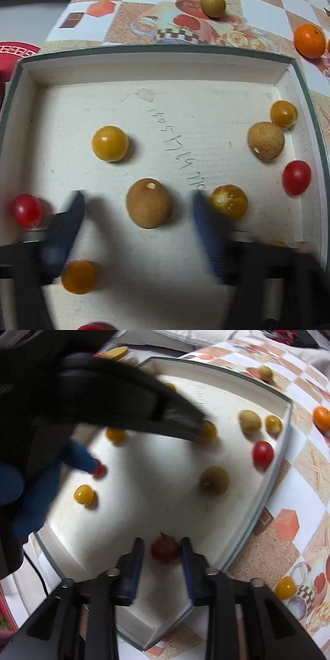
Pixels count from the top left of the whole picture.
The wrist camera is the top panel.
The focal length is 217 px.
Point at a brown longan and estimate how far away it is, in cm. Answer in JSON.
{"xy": [147, 203], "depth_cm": 10.8}
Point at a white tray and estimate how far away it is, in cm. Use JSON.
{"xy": [312, 123], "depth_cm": 11.6}
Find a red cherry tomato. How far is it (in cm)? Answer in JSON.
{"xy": [27, 210], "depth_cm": 11.2}
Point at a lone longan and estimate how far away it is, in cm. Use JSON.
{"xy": [212, 4], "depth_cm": 17.1}
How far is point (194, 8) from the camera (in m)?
0.19
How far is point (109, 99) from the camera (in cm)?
15.4
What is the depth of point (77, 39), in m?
0.18
